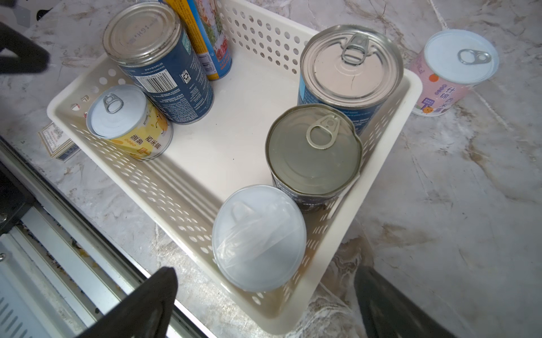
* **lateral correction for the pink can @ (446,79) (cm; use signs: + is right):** 19.8
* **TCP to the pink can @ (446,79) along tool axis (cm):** 17.0
